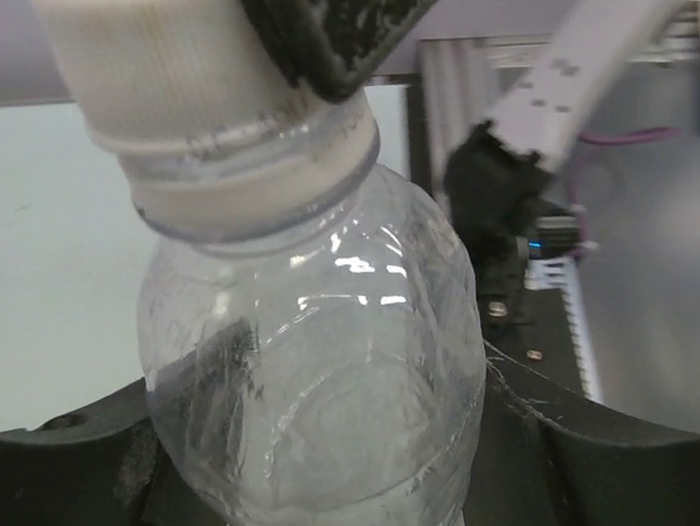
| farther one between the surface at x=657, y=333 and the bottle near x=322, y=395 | surface at x=657, y=333 |
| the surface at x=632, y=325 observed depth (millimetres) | 469 |
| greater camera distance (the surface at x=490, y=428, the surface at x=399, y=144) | surface at x=399, y=144 |
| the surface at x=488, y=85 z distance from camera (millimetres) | 628 |
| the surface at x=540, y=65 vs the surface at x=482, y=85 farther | surface at x=482, y=85 |
